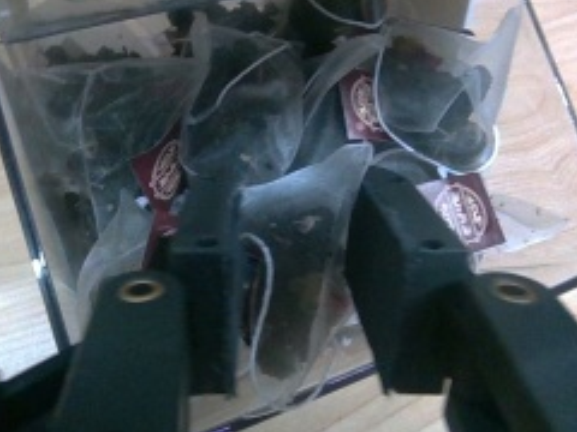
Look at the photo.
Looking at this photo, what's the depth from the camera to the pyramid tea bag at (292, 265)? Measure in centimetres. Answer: 10.1 centimetres.
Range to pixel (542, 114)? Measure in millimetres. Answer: 274 millimetres.
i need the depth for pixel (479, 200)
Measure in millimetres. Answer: 141 millimetres.
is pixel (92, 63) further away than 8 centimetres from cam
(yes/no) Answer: Yes.
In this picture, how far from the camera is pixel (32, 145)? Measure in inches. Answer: 4.8 inches.
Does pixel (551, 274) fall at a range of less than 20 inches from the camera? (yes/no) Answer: Yes.
